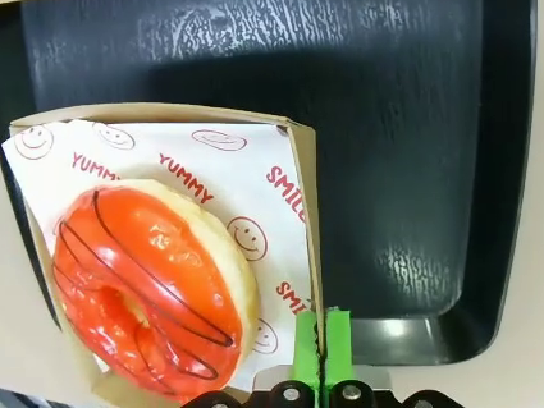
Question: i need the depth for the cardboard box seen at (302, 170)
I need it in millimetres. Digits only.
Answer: 139

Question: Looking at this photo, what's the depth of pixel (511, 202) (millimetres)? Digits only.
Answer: 209

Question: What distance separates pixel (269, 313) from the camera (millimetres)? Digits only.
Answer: 165

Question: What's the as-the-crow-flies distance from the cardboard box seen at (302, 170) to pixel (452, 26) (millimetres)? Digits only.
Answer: 122

